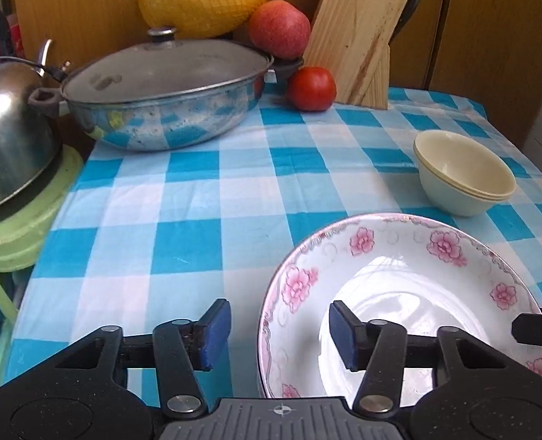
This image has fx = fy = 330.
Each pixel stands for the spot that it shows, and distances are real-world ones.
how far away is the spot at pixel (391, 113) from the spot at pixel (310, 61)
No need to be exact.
15cm
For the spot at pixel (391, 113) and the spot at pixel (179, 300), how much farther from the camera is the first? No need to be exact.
26cm
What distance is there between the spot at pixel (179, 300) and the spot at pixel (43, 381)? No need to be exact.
16cm
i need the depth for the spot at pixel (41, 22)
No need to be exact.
38cm
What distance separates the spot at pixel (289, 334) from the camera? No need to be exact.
15cm
